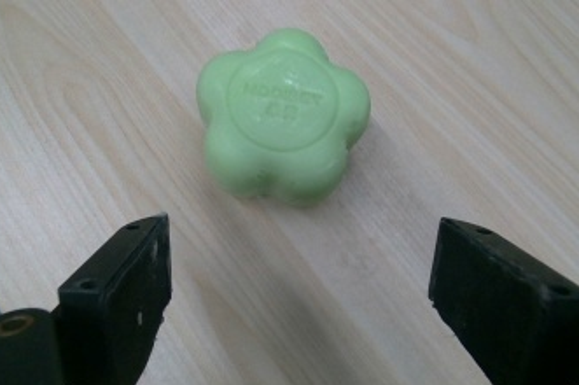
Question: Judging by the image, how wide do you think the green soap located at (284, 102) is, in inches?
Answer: 2.4

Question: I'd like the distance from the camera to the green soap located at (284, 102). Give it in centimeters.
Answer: 13.2

